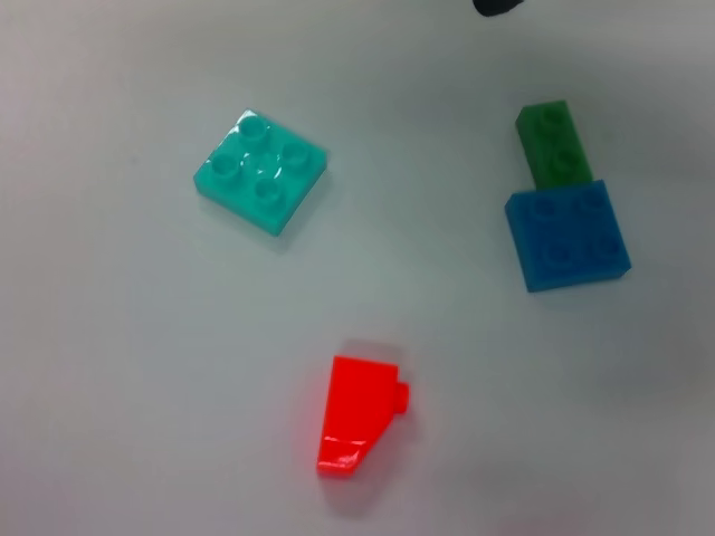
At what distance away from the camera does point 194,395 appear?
0.20 metres

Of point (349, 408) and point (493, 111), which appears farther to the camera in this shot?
point (493, 111)

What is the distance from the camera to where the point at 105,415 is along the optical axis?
0.20m

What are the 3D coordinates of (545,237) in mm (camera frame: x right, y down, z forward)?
(57, -11, 213)

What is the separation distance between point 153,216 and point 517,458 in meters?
0.14

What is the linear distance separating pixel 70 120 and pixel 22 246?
1.83 inches

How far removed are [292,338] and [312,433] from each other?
0.095ft

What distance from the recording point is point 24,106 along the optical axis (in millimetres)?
228

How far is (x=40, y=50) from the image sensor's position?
0.24 m

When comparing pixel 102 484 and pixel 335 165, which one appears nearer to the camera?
pixel 102 484

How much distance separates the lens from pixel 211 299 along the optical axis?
8.23 inches

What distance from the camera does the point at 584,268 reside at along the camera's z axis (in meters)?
0.21

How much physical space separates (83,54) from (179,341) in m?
0.11

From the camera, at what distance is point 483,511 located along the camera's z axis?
0.19 metres

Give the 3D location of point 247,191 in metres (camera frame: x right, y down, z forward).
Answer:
(-0.037, -0.025, 0.212)

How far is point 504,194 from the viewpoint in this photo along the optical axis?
8.98 inches

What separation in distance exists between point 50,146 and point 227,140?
5.9 centimetres

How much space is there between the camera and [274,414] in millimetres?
198

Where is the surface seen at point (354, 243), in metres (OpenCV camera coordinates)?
(-0.003, -0.009, 0.219)

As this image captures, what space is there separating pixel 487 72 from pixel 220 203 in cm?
10.7

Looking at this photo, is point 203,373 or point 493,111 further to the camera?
point 493,111
